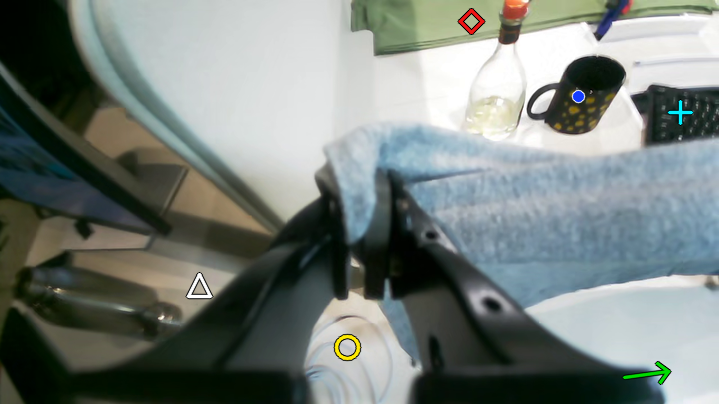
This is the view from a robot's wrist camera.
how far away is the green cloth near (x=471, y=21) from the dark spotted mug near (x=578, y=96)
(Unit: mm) 380
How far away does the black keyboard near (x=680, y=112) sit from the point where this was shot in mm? 492
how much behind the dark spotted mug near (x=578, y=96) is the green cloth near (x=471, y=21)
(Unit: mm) 257
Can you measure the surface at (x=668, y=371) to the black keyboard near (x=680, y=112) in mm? 409
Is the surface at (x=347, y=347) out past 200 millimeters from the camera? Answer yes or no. yes
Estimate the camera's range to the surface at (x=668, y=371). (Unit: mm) 350
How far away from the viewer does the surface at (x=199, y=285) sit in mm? 581
